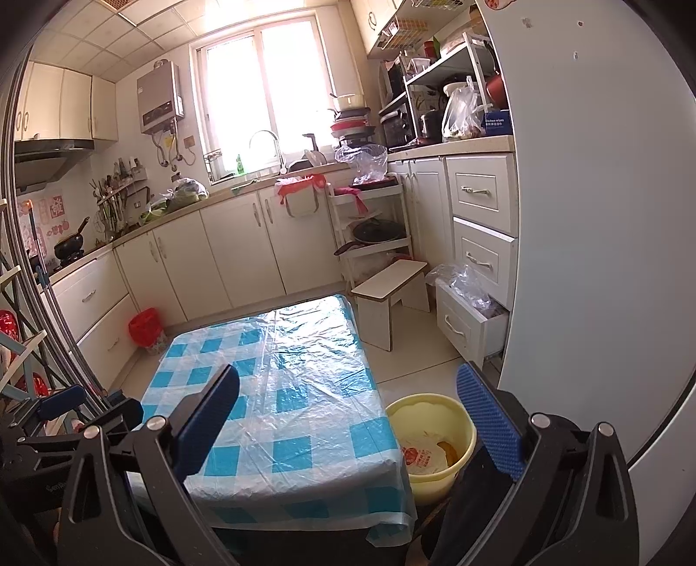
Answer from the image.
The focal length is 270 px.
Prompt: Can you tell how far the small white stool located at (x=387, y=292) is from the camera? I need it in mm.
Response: About 1033 millimetres from the camera.

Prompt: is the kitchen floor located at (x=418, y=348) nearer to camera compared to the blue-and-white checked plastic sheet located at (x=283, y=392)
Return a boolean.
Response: false

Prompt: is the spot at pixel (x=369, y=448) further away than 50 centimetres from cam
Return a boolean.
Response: false

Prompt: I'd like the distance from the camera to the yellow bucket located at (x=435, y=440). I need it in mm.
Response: 559 millimetres.

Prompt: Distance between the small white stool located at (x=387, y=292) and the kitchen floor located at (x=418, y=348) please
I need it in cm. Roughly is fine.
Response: Straight line: 28 centimetres.

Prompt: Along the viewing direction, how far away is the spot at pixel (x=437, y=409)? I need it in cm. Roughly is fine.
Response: Roughly 55 centimetres from the viewpoint.

